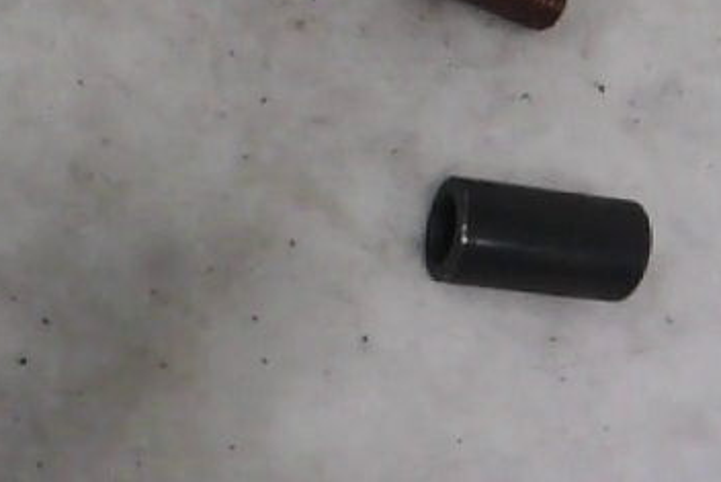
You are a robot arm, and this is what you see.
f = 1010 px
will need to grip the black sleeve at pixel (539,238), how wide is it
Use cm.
1.7 centimeters

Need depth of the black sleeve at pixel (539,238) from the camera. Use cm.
16.4 centimeters

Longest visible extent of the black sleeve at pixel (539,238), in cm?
3.7 centimeters

